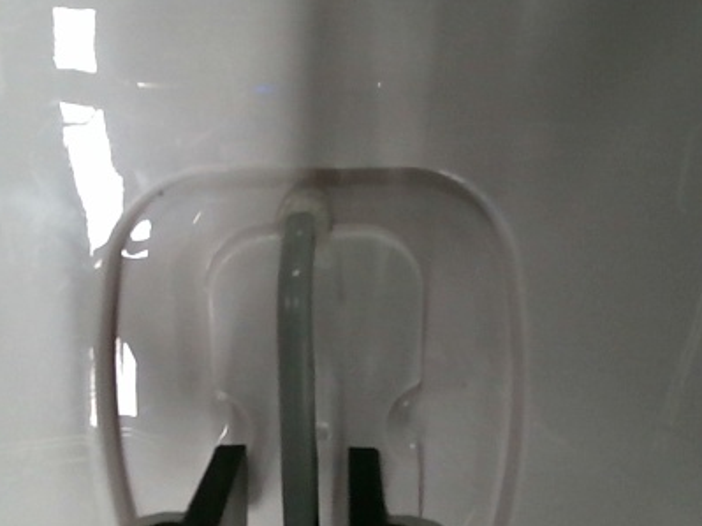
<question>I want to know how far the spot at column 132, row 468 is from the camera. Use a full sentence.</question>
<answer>The spot at column 132, row 468 has a depth from the camera of 192 mm.</answer>
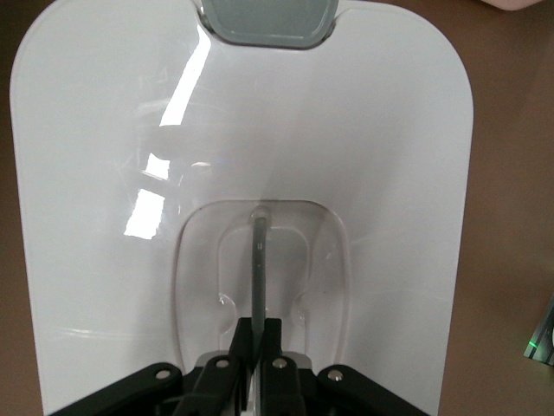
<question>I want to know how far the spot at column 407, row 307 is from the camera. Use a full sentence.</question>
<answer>The spot at column 407, row 307 has a depth from the camera of 209 mm.</answer>
